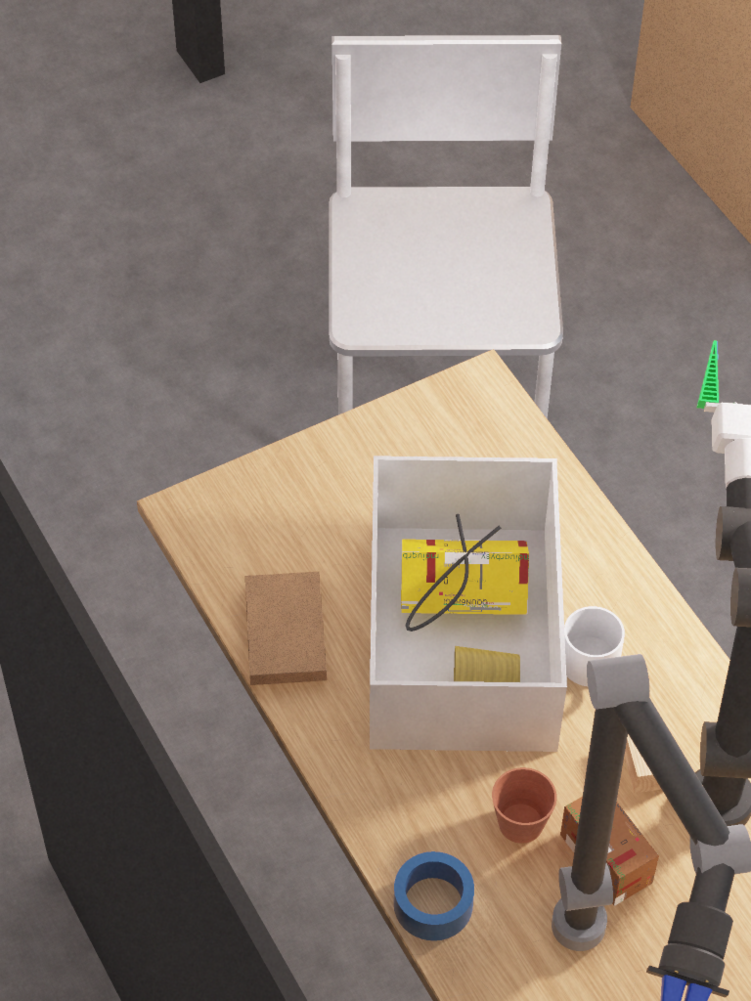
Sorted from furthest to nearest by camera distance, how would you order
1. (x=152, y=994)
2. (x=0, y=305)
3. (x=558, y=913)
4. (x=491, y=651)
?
(x=0, y=305) > (x=152, y=994) > (x=491, y=651) > (x=558, y=913)

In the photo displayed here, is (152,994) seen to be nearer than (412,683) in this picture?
No

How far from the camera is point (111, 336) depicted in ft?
15.517

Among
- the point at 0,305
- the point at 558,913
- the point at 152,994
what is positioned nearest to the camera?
the point at 558,913

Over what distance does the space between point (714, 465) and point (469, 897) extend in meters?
1.854

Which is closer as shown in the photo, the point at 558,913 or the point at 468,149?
the point at 558,913

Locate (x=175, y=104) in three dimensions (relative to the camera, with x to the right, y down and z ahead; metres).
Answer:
(-0.466, -0.924, 5.151)

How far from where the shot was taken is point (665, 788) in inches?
96.74

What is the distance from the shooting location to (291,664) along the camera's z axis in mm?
3104

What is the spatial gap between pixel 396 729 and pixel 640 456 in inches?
65.70

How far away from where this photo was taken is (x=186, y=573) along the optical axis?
10.589 feet

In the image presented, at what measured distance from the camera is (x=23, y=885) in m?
3.965

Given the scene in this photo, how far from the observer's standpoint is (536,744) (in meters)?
3.039

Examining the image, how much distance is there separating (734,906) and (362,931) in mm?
1139

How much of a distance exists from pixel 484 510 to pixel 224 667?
1141 millimetres

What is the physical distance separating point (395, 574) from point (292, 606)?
6.55 inches

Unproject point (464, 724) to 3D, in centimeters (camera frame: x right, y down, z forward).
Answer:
(12.1, 30.4, 299.9)

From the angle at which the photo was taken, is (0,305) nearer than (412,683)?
No

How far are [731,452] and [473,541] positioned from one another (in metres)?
0.440

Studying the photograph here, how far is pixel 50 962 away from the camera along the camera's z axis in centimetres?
387.7

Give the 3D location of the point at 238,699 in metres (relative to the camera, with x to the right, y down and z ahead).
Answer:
(-0.261, 0.378, 4.197)

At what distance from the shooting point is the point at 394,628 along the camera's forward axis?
124.79 inches

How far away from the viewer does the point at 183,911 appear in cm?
274.6
